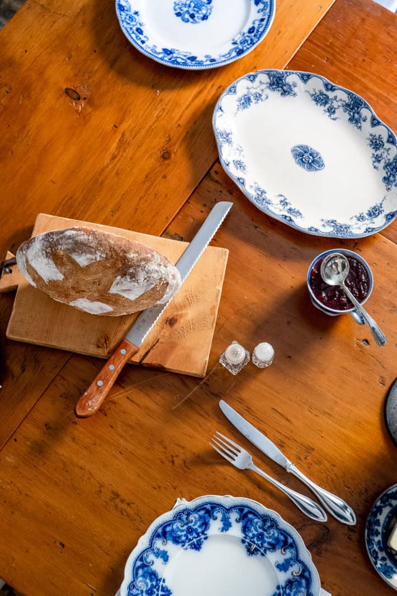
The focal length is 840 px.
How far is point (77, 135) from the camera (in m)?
1.152
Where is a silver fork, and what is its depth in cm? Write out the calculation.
Pixel: (249, 464)
Opposite edges: (213, 438), (326, 520)
Apparent size = √((326 − 213)² + (520 − 438)²) = 140 px
Actual size ≈ 17.5 cm
Depth = focal length × actual size ÷ apparent size = 840 × 17.5 ÷ 140 = 105.0 cm
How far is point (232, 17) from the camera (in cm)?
119.1
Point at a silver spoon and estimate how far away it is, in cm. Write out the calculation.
Pixel: (338, 277)
Opposite edges: (326, 256), (384, 345)
Apparent size = √((384 − 326)² + (345 − 256)²) = 106 px
Actual size ≈ 13.4 cm
Depth = focal length × actual size ÷ apparent size = 840 × 13.4 ÷ 106 = 106.2 cm
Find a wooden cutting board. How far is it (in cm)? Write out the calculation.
Pixel: (107, 333)
Opposite edges: (14, 311), (217, 311)
Apparent size = 217 − 14 = 203 px
Actual size ≈ 26.1 cm
Depth = focal length × actual size ÷ apparent size = 840 × 26.1 ÷ 203 = 108.0 cm
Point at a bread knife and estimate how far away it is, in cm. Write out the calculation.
Pixel: (147, 319)
Opposite edges: (80, 417), (228, 202)
Apparent size = √((228 − 80)² + (417 − 202)²) = 261 px
Actual size ≈ 32.8 cm
Depth = focal length × actual size ÷ apparent size = 840 × 32.8 ÷ 261 = 105.6 cm
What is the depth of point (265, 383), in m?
1.079
